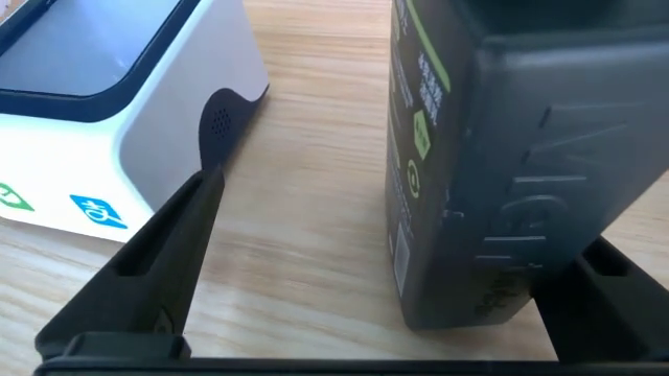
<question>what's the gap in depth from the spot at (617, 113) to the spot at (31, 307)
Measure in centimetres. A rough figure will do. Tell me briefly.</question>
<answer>By about 9 cm.</answer>
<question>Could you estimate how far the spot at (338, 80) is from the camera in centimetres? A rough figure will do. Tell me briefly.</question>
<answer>20 cm from the camera.</answer>
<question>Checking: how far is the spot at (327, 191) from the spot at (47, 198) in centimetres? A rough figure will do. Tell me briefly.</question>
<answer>Around 11 cm.</answer>
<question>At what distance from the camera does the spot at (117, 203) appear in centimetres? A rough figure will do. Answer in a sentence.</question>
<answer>The camera is 12 cm from the spot at (117, 203).</answer>
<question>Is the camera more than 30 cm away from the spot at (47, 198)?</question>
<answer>no</answer>
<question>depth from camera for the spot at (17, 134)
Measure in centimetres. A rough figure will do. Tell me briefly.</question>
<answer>Close to 11 cm.</answer>
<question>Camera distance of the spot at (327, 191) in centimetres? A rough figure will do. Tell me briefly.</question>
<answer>Estimated at 15 cm.</answer>
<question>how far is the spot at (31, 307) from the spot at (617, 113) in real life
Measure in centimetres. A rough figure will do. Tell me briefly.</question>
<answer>~18 cm</answer>
